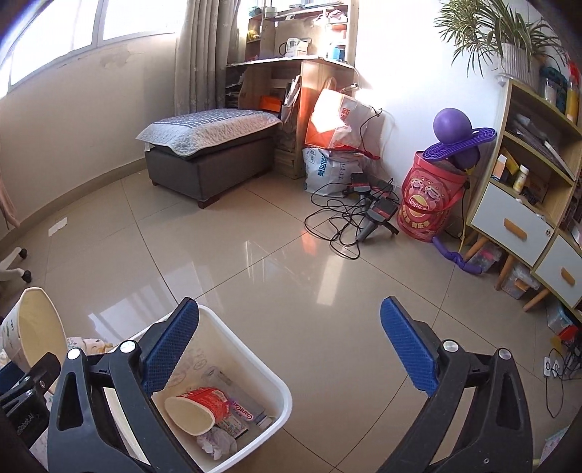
Checking: how far is the spot at pixel column 176, row 237 from my camera right now? No need to be exact.

814 millimetres

between the spot at pixel column 330, row 390 and the spot at pixel column 380, row 245 which is further from camera

the spot at pixel column 380, row 245

camera distance: the spot at pixel column 126, row 293 less than the spot at pixel column 427, row 103?

yes

What's the z-distance of the spot at pixel column 195, row 366 from the camera? No need to be exact.

369 millimetres

From where this photo was taken, how far away is the spot at pixel column 187, row 374? No need to be exact.

362 millimetres

